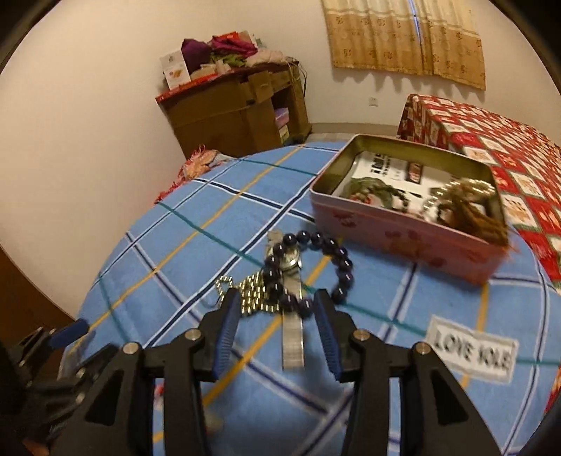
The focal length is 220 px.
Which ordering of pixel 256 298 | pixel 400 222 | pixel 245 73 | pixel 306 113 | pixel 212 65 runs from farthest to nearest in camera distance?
pixel 306 113 > pixel 212 65 > pixel 245 73 > pixel 256 298 > pixel 400 222

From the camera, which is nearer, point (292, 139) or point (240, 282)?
point (240, 282)

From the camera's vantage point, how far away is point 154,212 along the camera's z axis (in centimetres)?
31.8

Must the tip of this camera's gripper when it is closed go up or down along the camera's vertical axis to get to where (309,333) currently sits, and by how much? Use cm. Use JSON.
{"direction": "down", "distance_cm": 3.3}

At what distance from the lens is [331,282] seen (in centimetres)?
17.4

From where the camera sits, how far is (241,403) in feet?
0.385

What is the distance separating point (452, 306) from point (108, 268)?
1.330 feet

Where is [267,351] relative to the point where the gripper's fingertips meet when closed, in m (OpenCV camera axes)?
(-0.006, 0.046, 0.015)

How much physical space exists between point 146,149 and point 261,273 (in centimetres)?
124.8

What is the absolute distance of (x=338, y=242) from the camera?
201 mm

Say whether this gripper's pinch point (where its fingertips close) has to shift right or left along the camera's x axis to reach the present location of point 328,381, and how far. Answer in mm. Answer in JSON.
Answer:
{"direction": "right", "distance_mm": 36}

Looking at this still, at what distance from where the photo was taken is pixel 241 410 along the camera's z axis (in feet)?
0.371

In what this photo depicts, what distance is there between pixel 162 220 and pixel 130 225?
38.22 inches

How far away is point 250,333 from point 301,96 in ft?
6.643

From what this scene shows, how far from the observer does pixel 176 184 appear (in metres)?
1.163

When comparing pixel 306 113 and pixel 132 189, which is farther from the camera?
pixel 306 113

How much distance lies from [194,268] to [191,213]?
103 mm

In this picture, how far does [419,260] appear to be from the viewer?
156 millimetres

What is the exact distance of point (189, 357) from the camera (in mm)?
63

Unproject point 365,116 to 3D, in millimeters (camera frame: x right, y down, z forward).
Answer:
(879, -1184, 1696)

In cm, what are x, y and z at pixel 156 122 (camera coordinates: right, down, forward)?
(-72.5, -71.9, 103.2)

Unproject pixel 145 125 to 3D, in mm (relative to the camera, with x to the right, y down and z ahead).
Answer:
(-760, -676, 968)

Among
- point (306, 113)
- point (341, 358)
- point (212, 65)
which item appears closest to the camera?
point (341, 358)

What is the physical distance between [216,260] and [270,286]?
0.261 feet

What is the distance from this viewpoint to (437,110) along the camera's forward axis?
517 millimetres

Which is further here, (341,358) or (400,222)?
(400,222)

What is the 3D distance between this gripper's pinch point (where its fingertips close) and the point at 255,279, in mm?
60
